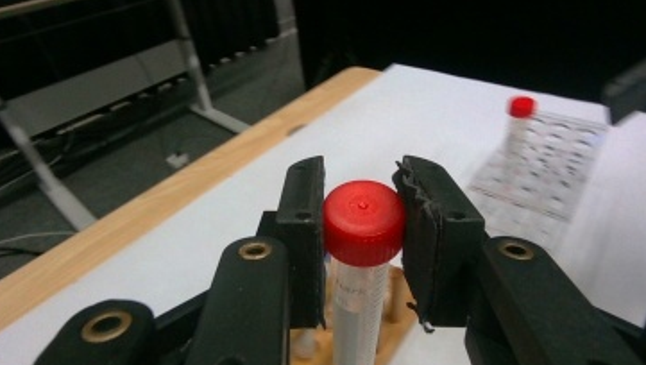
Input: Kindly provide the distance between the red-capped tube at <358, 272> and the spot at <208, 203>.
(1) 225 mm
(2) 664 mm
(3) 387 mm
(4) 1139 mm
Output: 3
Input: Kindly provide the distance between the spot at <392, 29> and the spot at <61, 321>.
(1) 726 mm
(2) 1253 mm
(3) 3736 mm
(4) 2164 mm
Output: 2
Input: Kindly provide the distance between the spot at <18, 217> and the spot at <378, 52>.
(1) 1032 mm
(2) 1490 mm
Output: 2
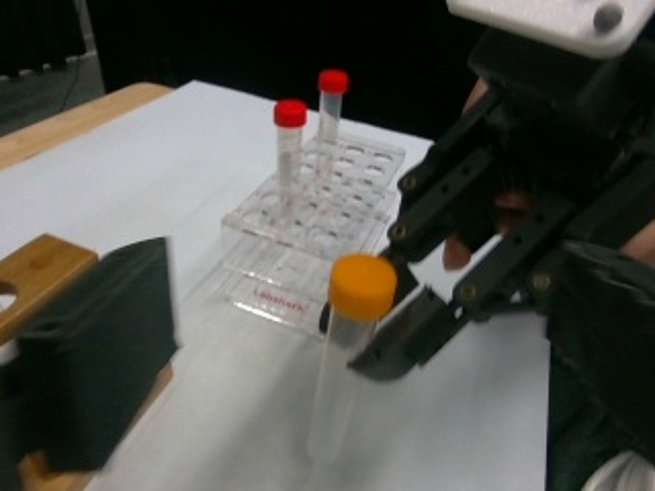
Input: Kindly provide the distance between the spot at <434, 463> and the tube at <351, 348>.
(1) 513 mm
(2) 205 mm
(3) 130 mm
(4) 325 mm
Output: 3
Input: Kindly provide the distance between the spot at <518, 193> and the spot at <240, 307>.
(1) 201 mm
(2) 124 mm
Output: 1
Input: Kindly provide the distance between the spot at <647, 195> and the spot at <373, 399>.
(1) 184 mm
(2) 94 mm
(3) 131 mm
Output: 1
